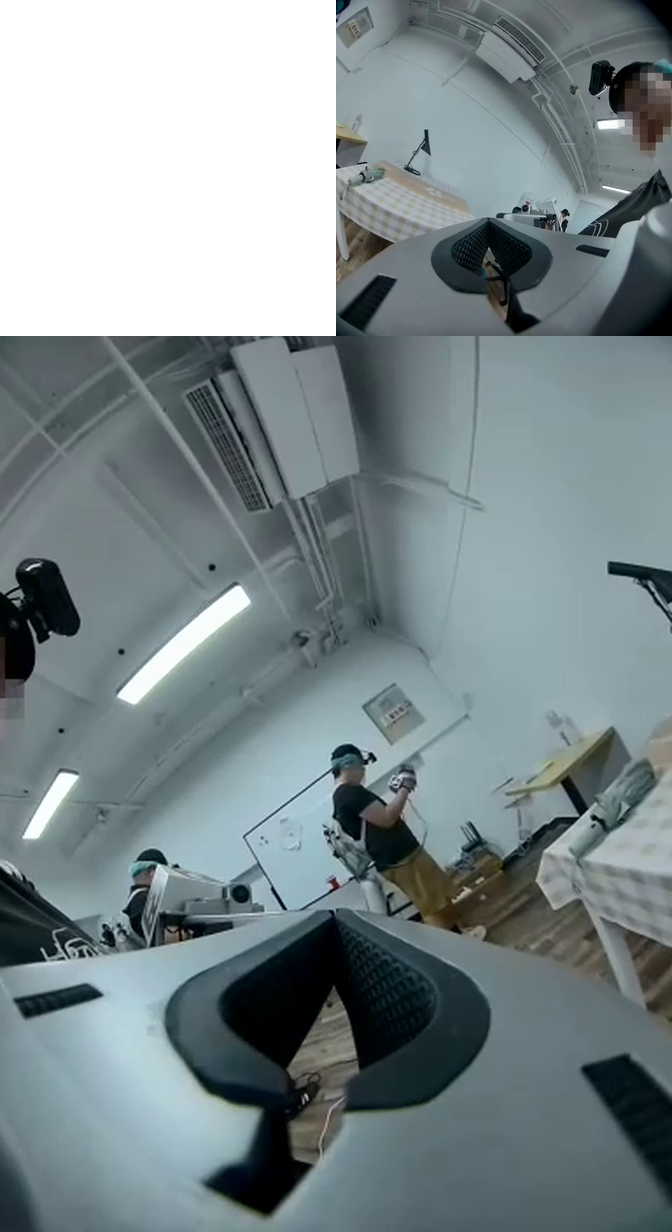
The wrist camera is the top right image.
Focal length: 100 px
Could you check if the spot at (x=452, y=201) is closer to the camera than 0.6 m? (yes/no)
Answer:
No
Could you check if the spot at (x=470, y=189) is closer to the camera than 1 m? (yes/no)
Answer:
No
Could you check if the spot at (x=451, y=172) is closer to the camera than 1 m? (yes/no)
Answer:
No
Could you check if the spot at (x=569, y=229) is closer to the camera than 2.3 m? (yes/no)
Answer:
No
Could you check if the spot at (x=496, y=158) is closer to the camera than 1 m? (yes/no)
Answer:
No
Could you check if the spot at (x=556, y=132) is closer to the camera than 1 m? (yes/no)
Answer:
No
